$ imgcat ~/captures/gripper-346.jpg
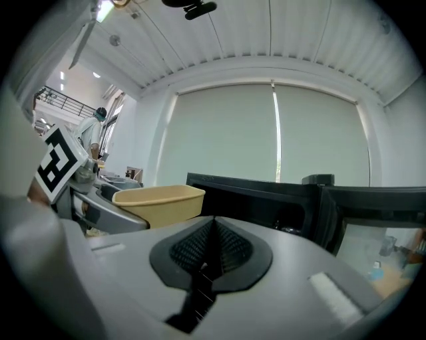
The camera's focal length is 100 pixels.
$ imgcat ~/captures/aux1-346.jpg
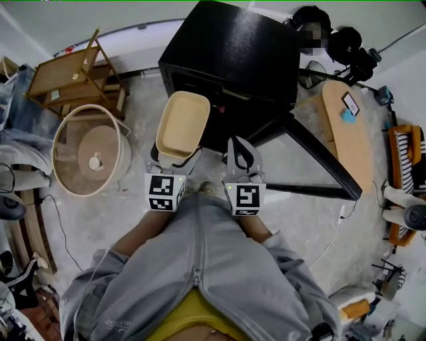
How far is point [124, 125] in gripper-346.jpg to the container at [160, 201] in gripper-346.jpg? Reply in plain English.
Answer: That's roughly 3.06 metres.
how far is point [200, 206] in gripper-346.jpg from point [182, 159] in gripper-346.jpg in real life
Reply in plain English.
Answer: Best guess: 1.35 metres.
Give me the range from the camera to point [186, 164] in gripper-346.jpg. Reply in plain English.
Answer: It's about 1.41 metres away.
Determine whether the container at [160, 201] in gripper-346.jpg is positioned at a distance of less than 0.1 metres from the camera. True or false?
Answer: False
